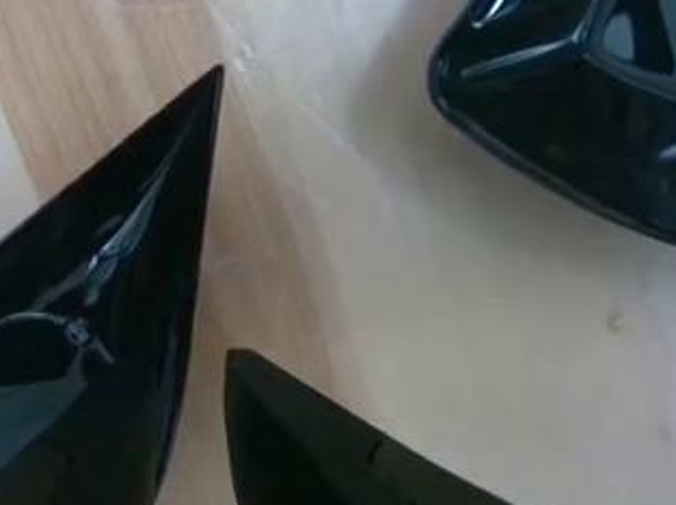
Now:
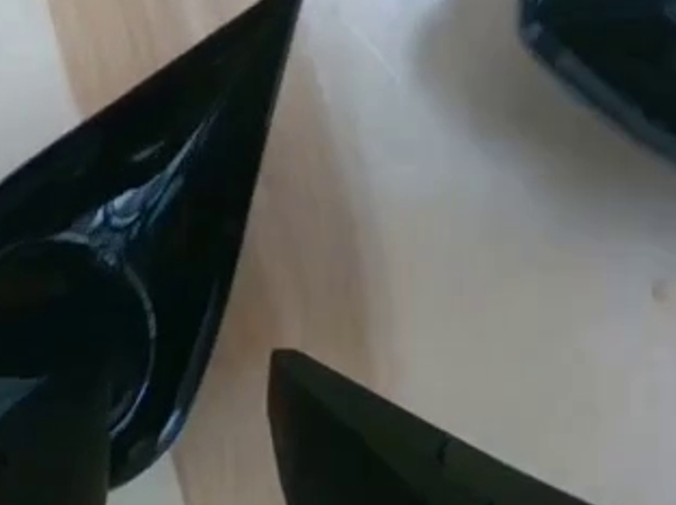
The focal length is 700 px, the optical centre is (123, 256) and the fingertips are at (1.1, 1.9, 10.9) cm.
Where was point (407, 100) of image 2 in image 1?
[347, 158]
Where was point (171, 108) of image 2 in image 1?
[119, 191]
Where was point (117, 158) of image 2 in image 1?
[75, 238]
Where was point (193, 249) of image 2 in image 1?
[151, 312]
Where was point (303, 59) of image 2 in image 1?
[242, 131]
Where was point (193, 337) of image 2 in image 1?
[159, 390]
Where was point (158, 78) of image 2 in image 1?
[104, 165]
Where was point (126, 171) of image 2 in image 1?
[83, 249]
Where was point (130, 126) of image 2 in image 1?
[85, 208]
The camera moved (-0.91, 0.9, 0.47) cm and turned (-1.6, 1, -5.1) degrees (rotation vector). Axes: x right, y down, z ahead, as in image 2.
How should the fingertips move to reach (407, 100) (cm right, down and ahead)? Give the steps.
Same point in image 1: (347, 158)
Lens distortion: small
Without the rotation = (347, 158) rotated by (1.6, -1, 5.1) degrees = (343, 158)
Parallax in x = 343 − 407 = -64 px
Pixels from centre = 343 − 123 = 220 px
Depth = (focal length × move right − pixels from centre × move ahead) ÷ parallax = (700 × (-0.91) − 220 × 0.47) ÷ (-64) = (-637 − 103.4) ÷ (-64) = -740.4 ÷ (-64) = 11.6 cm
Right of the camera = (x − centre x) × depth ÷ focal length = (407 − 123) × 11.6 ÷ 700 = 4.7 cm
Down from the camera = (y − centre y) × depth ÷ focal length = (100 − 256) × 11.6 ÷ 700 = -2.6 cm
Offset = (right, down, depth) − fingertips = (4.7, -2.6, 11.6) − (1.1, 1.9, 10.9) = (3.6, -4.5, 0.7) cm
Between the fingers? no
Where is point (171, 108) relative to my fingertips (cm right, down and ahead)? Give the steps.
Same point in image 1: (119, 191)
Lens distortion: small
Without the rotation = (119, 191) rotated by (1.6, -1, 5.1) degrees = (113, 171)
Parallax in y = 171 − 108 = 63 px
Pixels from centre = 171 − 256 = -85 px
Depth = (focal length × move down − pixels from centre × move ahead) ÷ parallax = (700 × 0.9 − (-85) × 0.47) ÷ 63 = (630 − (-39.95)) ÷ 63 = 669.95 ÷ 63 = 10.6 cm
Right of the camera = (x − centre x) × depth ÷ focal length = (171 − 123) × 10.6 ÷ 700 = 0.7 cm
Down from the camera = (y − centre y) × depth ÷ focal length = (108 − 256) × 10.6 ÷ 700 = -2.2 cm
Offset = (right, down, depth) − fingertips = (0.7, -2.2, 10.6) − (1.1, 1.9, 10.9) = (-0.4, -4.1, -0.3) cm
Between the fingers? no
